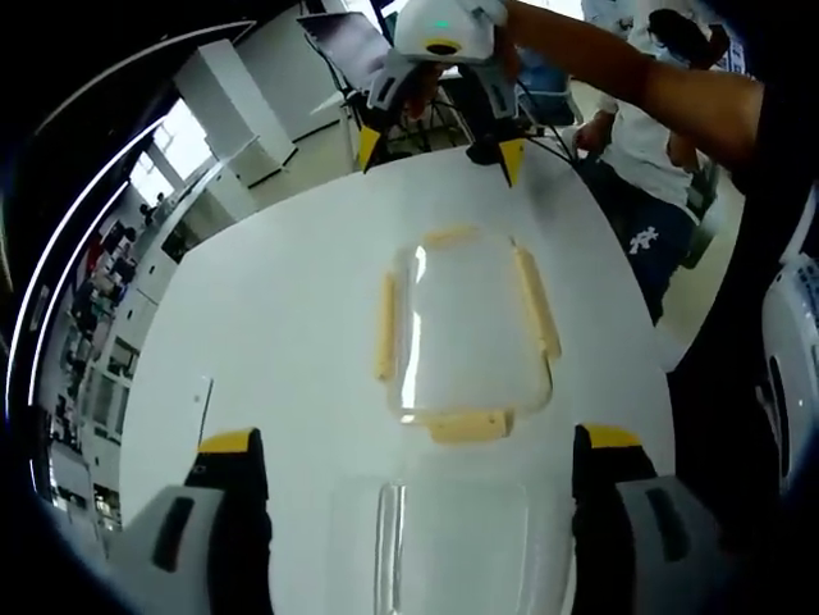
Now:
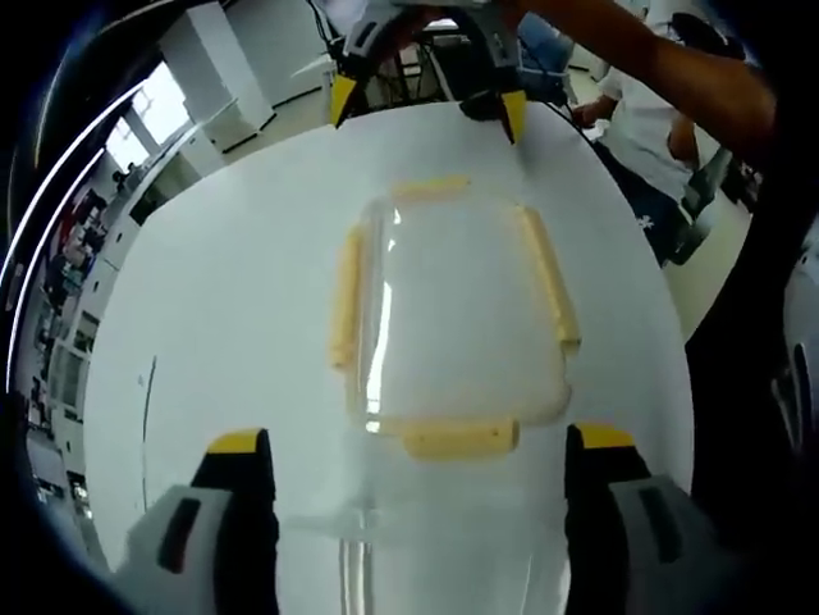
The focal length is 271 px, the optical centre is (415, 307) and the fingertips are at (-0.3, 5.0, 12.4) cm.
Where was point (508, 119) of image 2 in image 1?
[506, 166]
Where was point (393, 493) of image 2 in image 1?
[421, 470]
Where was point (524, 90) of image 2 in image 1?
[520, 136]
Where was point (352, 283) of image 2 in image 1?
[388, 317]
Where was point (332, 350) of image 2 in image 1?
[373, 366]
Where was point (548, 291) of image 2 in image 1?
[534, 316]
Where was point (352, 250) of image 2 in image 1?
[387, 291]
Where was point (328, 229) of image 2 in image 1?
[366, 272]
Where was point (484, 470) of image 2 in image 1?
[486, 450]
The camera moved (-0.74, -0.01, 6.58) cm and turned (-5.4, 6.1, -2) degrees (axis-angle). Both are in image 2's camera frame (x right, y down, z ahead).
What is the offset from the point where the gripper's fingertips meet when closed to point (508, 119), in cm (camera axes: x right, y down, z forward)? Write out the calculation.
In image 1: (506, 166)
Lens distortion: too large to triangulate
Depth by eye ~ 16.5 cm
Right of the camera ~ 7.3 cm
Down from the camera ~ -14.7 cm
From the fingertips = (right, down, depth) - fingertips = (7.3, -14.7, 16.5) - (-0.3, 5.0, 12.4) = (7.6, -19.7, 4.1) cm
Would closing now pinch that exact spot? no
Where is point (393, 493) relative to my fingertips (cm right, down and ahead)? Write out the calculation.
In image 1: (421, 470)
Lens distortion: too large to triangulate
Depth by eye ~ 13.3 cm
Right of the camera ~ -1.3 cm
Down from the camera ~ 11.1 cm
From the fingertips = (right, down, depth) - fingertips = (-1.3, 11.1, 13.3) - (-0.3, 5.0, 12.4) = (-1.0, 6.1, 0.9) cm
Would closing now pinch that exact spot? no
